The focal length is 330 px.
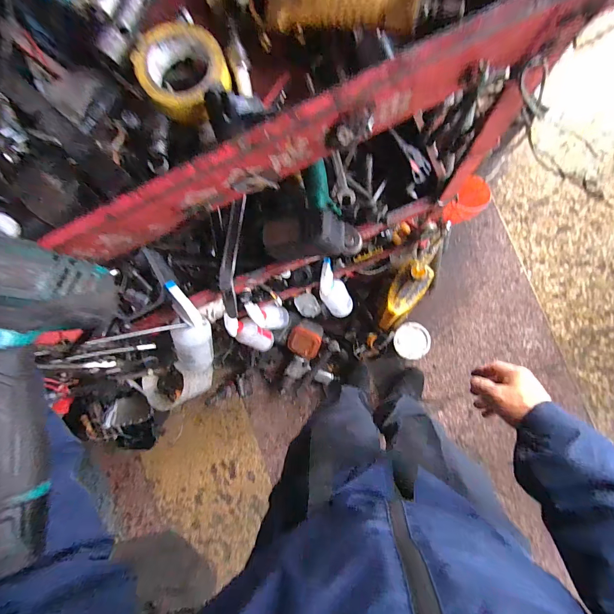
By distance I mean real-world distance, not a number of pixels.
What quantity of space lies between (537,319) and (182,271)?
47.22 inches

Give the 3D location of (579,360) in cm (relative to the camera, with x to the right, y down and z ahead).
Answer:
(95.8, 18.9, 114.4)

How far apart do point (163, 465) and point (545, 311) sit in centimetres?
165.7

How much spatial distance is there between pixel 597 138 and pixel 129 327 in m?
1.576

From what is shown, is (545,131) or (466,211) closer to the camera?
(466,211)

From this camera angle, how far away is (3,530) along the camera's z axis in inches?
6.98

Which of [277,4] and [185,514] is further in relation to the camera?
[185,514]

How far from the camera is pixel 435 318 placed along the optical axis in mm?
1222

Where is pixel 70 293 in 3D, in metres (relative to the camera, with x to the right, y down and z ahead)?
(-0.156, -0.009, 0.215)

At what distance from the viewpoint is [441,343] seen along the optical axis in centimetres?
122.3

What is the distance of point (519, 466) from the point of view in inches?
15.33

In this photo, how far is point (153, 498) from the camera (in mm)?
1460

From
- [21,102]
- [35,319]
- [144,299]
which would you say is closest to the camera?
[35,319]

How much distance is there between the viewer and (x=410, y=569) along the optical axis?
0.613 ft

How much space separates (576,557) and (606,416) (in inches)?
45.09

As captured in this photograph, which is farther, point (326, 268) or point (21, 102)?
point (326, 268)

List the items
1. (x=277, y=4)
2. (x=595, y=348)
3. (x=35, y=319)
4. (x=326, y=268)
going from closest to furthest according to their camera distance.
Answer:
(x=35, y=319)
(x=277, y=4)
(x=326, y=268)
(x=595, y=348)

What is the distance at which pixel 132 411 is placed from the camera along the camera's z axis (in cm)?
135.3

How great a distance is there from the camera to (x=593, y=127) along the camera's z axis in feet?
3.748

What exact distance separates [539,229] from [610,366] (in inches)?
20.92

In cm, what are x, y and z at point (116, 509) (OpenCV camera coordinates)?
(-87.2, 92.3, 149.0)

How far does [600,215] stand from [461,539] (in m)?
1.364

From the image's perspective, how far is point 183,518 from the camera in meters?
1.425
